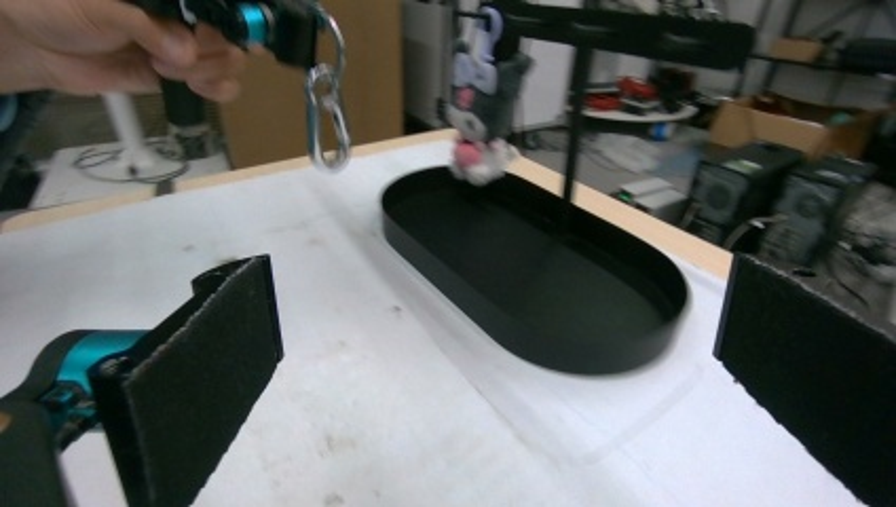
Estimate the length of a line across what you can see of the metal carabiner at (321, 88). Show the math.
Real span: about 1.5 cm
Opposite edges: (305, 90), (338, 87)
Apparent span = sqrt((338 - 305)^2 + (90 - 87)^2) = 33 px
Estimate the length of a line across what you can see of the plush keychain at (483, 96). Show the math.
Real span: about 6.0 cm
Opposite edges: (452, 91), (515, 101)
Apparent span = sqrt((515 - 452)^2 + (101 - 91)^2) = 64 px
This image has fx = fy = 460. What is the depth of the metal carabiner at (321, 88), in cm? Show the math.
Depth = focal length * real span / apparent span = 460 * 1.5 / 33 = 20.9 cm
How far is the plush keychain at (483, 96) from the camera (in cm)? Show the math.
Depth = focal length * real span / apparent span = 460 * 6.0 / 64 = 43.1 cm
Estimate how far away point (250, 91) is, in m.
1.807
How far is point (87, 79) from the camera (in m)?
0.257
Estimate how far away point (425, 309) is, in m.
0.343
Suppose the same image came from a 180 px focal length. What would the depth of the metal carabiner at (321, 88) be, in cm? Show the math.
Depth = focal length * real span / apparent span = 180 * 1.5 / 33 = 8.2 cm
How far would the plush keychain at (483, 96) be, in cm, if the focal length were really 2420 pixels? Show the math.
Depth = focal length * real span / apparent span = 2420 * 6.0 / 64 = 226.9 cm
